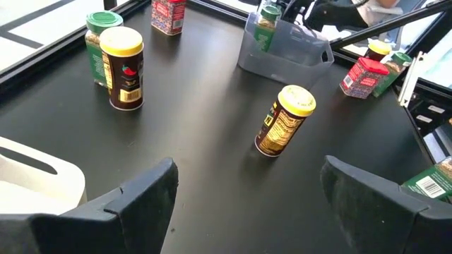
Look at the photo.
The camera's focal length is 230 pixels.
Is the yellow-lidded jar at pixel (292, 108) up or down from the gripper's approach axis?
Move the gripper down.
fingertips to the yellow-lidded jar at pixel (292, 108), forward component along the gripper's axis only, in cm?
That'd be 20.6cm.
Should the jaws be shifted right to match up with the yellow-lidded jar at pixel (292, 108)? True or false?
True
